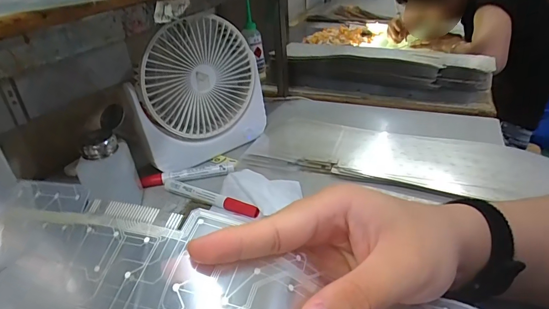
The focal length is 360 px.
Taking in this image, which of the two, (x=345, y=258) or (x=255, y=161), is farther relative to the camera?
(x=255, y=161)

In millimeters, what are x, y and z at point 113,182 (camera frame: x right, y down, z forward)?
(-190, 34, 433)

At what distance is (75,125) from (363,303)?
0.608 m

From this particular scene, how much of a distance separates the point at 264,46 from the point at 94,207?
0.730 meters

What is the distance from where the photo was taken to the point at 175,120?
519 millimetres

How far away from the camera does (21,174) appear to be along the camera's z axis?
54.9cm

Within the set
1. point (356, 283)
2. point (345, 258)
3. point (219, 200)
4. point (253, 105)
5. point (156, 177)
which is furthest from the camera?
point (253, 105)

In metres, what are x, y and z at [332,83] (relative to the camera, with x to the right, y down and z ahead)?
(0.126, -0.155, 0.778)

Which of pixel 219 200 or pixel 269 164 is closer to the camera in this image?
pixel 219 200

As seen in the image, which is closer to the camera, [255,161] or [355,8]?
[255,161]

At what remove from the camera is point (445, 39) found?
41.68 inches

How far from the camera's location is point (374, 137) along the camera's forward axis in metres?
0.566

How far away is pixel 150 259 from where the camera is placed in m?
0.179

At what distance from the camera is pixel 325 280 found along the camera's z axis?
0.191 m

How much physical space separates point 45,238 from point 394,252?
0.633 ft

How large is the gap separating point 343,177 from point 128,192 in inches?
10.93

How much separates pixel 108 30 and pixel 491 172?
46.7 centimetres

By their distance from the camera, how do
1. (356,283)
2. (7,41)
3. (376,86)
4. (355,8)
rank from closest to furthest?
(356,283) → (7,41) → (376,86) → (355,8)

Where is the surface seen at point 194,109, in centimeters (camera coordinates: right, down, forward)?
(-11.2, -6.3, 51.0)

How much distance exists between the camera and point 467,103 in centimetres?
67.3

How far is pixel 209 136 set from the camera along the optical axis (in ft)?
1.739

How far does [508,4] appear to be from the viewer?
2.978 ft

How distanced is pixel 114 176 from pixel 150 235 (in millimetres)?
279
